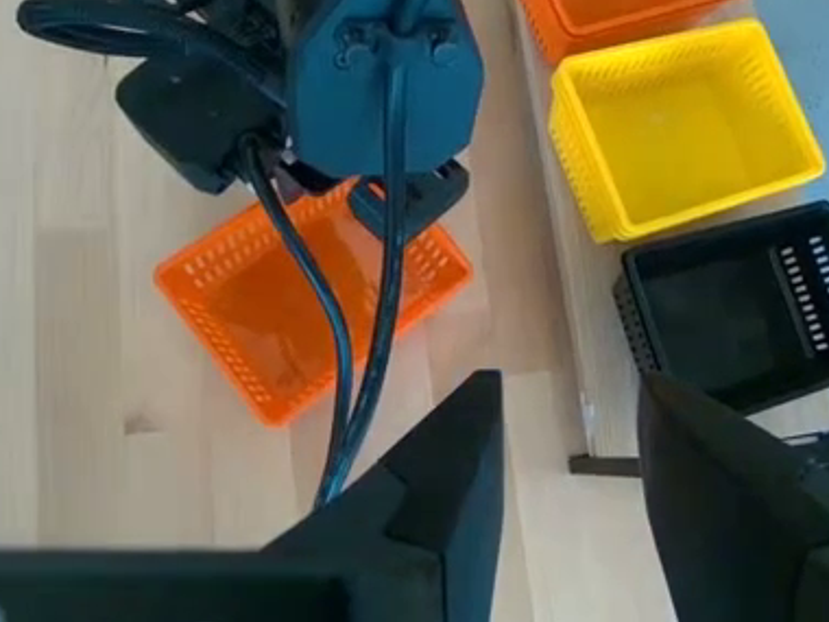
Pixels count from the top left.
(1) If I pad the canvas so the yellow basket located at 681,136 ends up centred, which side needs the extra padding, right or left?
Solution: right
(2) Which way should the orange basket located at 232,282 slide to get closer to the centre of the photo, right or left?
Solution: right
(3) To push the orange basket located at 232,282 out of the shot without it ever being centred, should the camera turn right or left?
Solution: right
